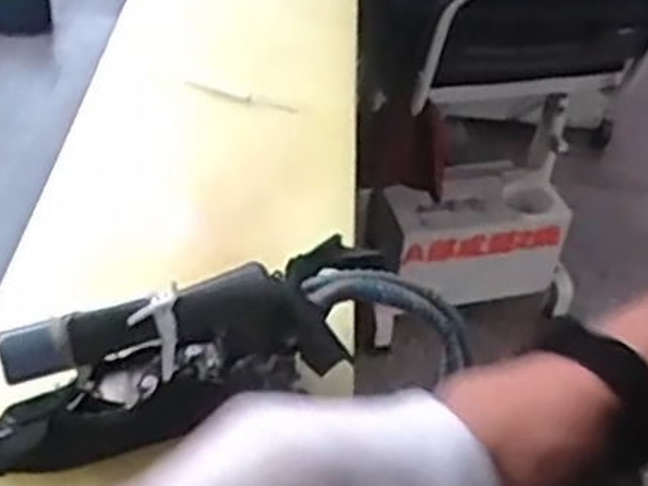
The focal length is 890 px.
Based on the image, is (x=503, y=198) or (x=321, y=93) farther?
(x=503, y=198)

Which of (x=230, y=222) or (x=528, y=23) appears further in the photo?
(x=528, y=23)

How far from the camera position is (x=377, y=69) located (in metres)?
1.412

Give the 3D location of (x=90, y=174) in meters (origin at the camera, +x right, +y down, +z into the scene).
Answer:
(-0.228, -0.067, 0.879)

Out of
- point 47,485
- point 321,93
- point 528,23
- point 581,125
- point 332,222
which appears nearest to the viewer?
point 47,485

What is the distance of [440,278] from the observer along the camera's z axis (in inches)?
61.95

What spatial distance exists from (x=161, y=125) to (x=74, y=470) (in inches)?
16.43

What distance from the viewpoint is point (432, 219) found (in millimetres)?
1531

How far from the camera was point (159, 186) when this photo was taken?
87.7 cm

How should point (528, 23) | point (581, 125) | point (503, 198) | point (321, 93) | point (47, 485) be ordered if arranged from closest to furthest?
point (47, 485)
point (321, 93)
point (528, 23)
point (503, 198)
point (581, 125)

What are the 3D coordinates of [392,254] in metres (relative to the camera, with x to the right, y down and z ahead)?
(0.118, 0.019, 1.520)

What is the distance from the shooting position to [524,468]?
0.310 metres

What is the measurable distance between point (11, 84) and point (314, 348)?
1.960ft

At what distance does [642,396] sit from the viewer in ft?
1.091

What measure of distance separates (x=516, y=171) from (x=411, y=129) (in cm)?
43.0

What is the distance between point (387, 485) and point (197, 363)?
309 millimetres

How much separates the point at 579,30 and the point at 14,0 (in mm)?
767

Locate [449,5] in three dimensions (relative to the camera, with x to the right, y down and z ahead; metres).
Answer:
(0.172, -0.326, 1.198)

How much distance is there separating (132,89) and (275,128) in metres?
0.153

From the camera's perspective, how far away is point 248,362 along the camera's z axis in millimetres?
599

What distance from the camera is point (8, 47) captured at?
106.1cm

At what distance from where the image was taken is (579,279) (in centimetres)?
171.9

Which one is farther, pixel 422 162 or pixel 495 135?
pixel 495 135
